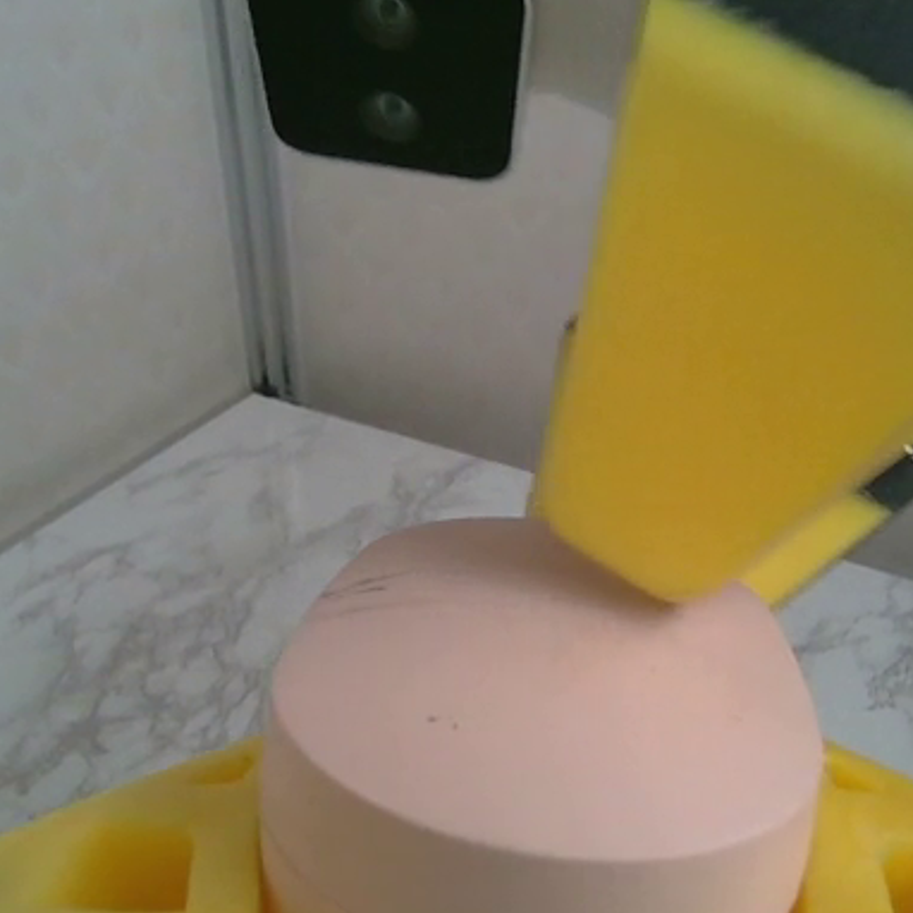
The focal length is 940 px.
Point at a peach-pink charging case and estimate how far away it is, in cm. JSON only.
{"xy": [538, 777], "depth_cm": 5.6}
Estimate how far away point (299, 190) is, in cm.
80.1
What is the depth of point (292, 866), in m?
0.058
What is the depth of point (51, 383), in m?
0.678
